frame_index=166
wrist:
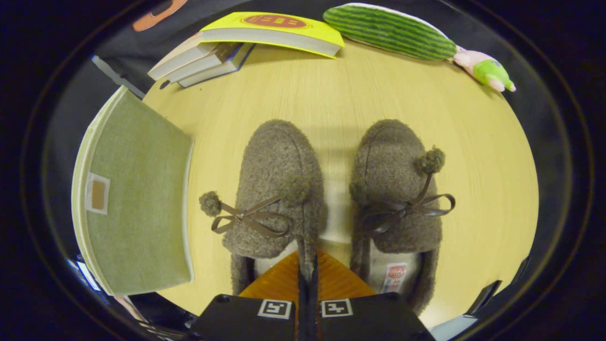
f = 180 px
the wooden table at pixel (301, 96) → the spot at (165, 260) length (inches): 13.1
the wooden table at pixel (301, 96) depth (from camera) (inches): 10.4
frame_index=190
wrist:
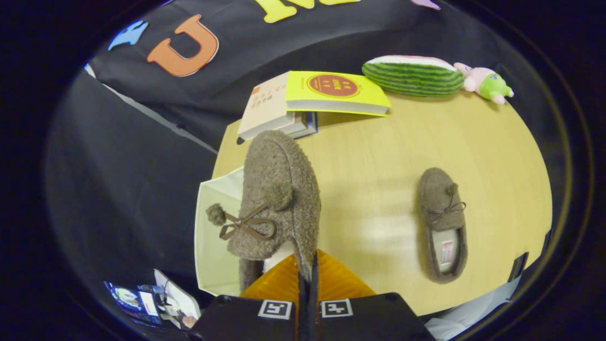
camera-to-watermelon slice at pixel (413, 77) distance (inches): 13.3
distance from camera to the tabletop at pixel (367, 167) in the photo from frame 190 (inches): 15.5
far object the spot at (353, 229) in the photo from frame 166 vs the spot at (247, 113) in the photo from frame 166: spot at (247, 113) in the photo from frame 166
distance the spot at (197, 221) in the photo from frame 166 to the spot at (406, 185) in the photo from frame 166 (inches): 10.2
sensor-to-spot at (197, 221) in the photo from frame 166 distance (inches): 8.5
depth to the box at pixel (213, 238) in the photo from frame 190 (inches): 12.8
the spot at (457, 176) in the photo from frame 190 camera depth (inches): 11.2
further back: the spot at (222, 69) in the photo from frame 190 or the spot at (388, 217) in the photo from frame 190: spot at (222, 69) in the photo from frame 190
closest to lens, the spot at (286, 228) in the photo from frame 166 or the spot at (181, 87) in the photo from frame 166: spot at (286, 228) in the photo from frame 166
